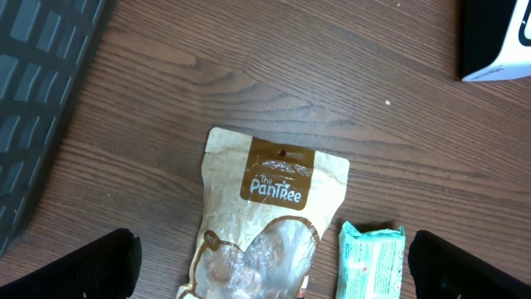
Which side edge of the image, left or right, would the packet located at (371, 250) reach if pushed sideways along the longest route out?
left
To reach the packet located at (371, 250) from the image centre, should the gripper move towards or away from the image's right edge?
towards
